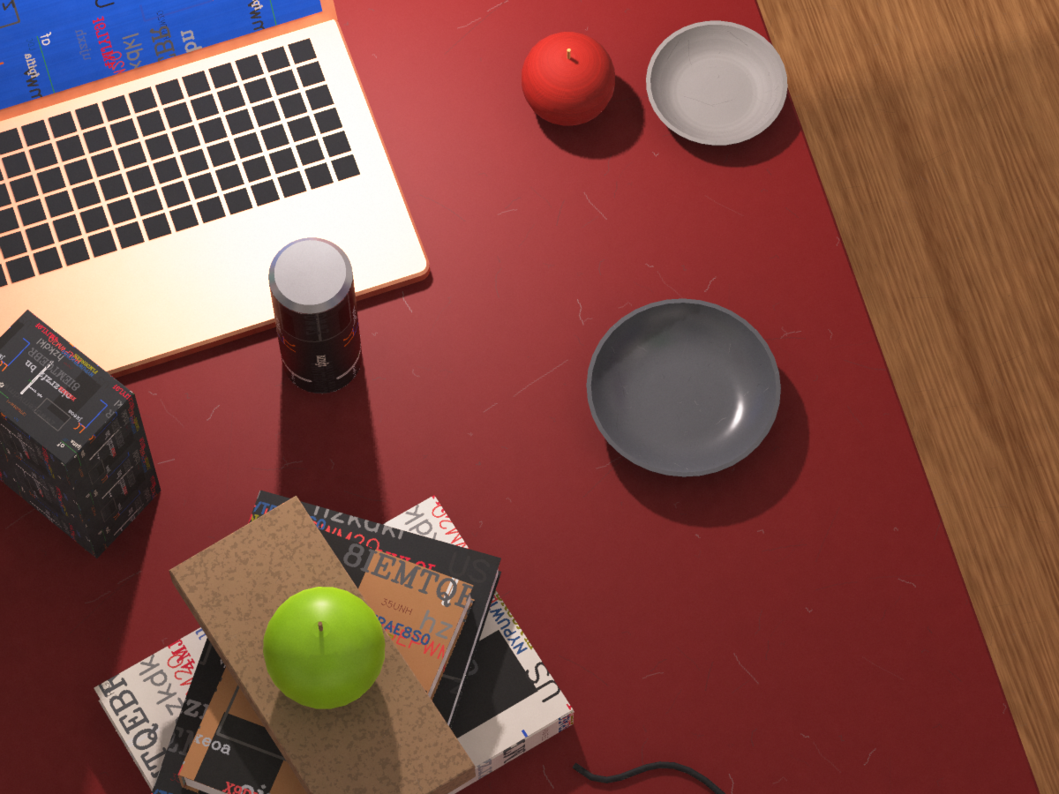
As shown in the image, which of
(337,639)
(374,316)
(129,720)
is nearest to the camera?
(337,639)

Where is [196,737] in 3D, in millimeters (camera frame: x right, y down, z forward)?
(-202, 207, 2016)

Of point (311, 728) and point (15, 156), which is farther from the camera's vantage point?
point (15, 156)

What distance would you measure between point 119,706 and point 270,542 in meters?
0.148

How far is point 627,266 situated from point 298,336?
0.816 ft

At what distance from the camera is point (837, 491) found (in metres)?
2.164

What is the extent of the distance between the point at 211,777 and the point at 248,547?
0.143 m

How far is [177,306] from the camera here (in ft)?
7.230

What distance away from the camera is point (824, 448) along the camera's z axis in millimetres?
2176

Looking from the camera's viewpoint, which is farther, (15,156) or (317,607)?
(15,156)

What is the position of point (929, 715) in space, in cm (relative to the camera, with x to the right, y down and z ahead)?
(25.3, 20.1, 210.4)

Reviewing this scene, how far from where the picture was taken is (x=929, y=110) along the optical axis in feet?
10.435

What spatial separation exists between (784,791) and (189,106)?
0.619 meters

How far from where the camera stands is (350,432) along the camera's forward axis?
2181 millimetres

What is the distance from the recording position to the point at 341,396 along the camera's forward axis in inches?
86.26

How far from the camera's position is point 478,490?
2.165m

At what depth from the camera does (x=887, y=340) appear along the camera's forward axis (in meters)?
3.085
